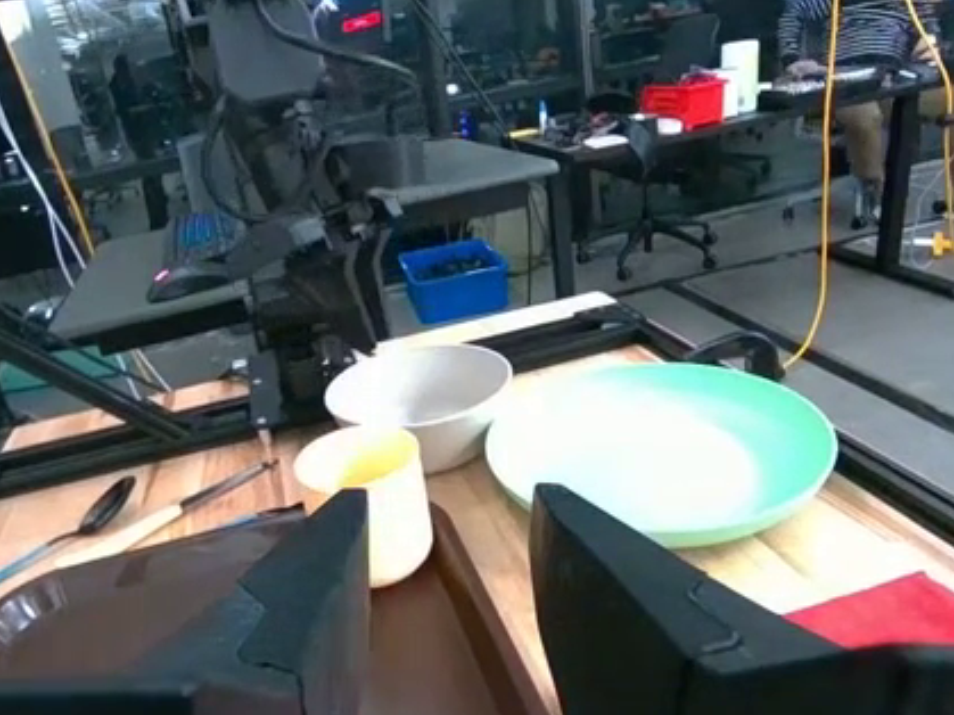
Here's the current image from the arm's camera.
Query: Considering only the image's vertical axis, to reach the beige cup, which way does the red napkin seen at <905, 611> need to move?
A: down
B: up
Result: B
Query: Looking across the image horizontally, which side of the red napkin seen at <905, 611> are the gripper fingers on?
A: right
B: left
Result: B
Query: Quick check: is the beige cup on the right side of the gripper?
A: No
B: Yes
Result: A
